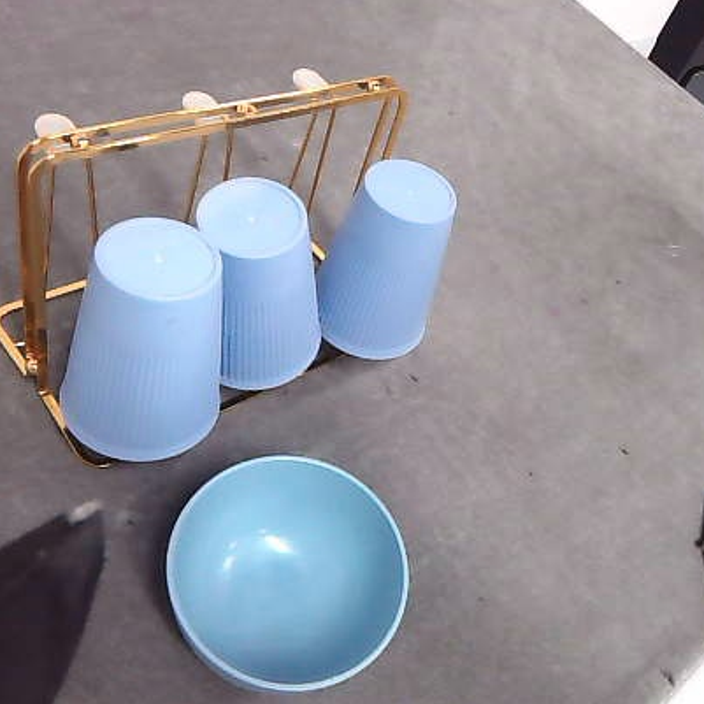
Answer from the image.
[INFO] estimated width of the cup at column 139, row 392: 0.068 metres
[INFO] object length the cup at column 139, row 392: 0.126 metres
[INFO] range to the bowl: 0.438 metres
